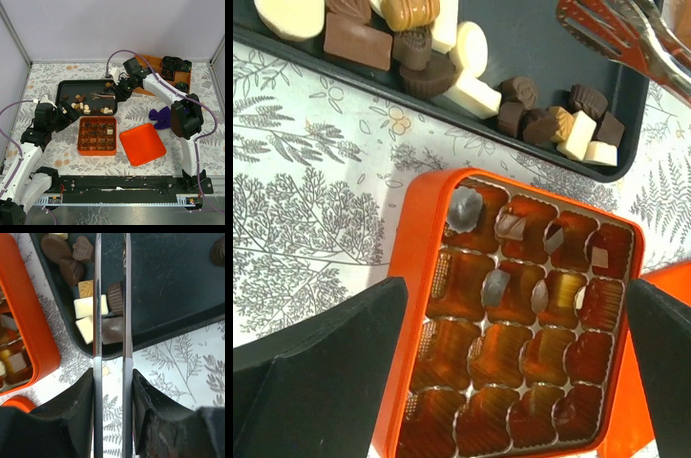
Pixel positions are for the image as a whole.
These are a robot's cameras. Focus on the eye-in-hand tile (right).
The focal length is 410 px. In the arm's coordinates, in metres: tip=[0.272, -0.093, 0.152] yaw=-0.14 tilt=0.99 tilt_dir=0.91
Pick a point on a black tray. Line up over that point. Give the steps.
Black tray: pixel (536, 38)
Going straight down, the gripper lands at: (383, 251)
Error right in the image ≈ 0.121 m
Error up in the image ≈ 0.161 m
Image right, in the arm's axes = (cos(yaw), sin(yaw)) = (cos(-0.14), sin(-0.14)) = (0.990, -0.140)
Image up, in the arm's axes = (-sin(yaw), cos(yaw)) = (0.140, 0.990)
Move = error right * image right + error up * image up = 0.121 * (0.990, -0.140) + 0.161 * (0.140, 0.990) = (0.142, 0.142) m
Goal = tip + move = (0.272, -0.093) + (0.142, 0.142) = (0.414, 0.049) m
Distance to move = sqrt(0.142^2 + 0.142^2) = 0.201 m
Lined up before moving (within 0.02 m)? 0.201 >= 0.02, so no
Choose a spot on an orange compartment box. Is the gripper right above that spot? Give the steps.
Orange compartment box: pixel (462, 286)
Going straight down, the gripper lands at: (383, 251)
Error right in the image ≈ 0.047 m
Error up in the image ≈ -0.026 m
Image right, in the arm's axes = (cos(yaw), sin(yaw)) = (cos(-0.14), sin(-0.14)) = (0.990, -0.140)
Image up, in the arm's axes = (-sin(yaw), cos(yaw)) = (0.140, 0.990)
Move = error right * image right + error up * image up = 0.047 * (0.990, -0.140) + (-0.026) * (0.140, 0.990) = (0.043, -0.032) m
Goal = tip + move = (0.272, -0.093) + (0.043, -0.032) = (0.315, -0.125) m
Distance to move = sqrt(0.043^2 + (-0.032)^2) = 0.054 m
Lined up (within 0.02 m)? 0.054 >= 0.02, so no
